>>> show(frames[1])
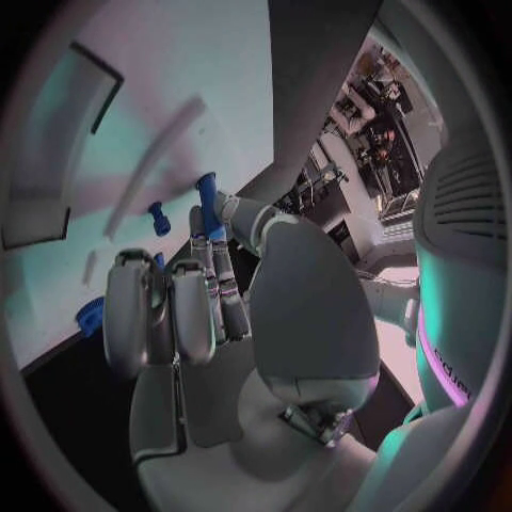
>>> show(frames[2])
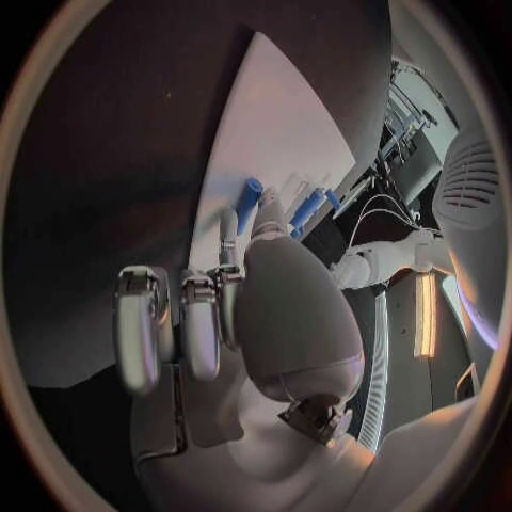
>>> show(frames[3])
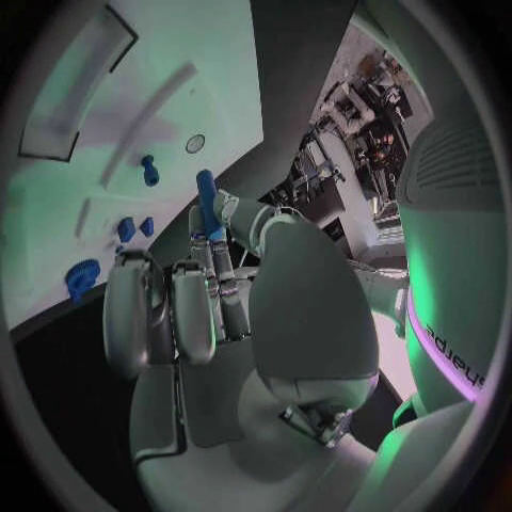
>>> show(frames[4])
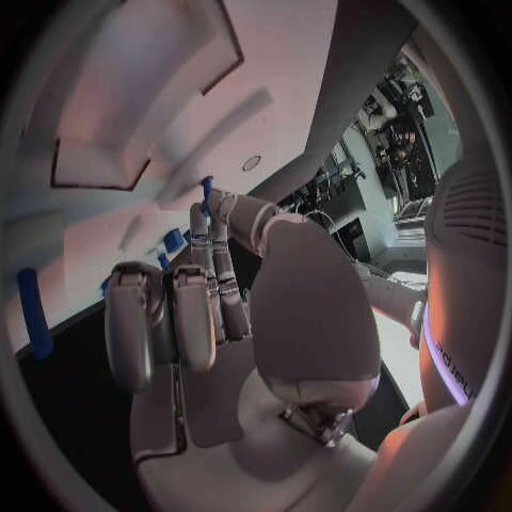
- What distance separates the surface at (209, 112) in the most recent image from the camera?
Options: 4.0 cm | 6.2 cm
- 6.2 cm
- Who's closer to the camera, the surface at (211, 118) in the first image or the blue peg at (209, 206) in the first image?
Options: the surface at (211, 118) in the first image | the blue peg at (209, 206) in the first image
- the surface at (211, 118) in the first image
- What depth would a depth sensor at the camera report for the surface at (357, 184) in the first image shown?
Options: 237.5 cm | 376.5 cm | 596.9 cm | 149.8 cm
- 237.5 cm
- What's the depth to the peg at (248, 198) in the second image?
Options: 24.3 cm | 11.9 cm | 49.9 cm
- 11.9 cm
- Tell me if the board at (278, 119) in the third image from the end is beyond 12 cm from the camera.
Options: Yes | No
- No
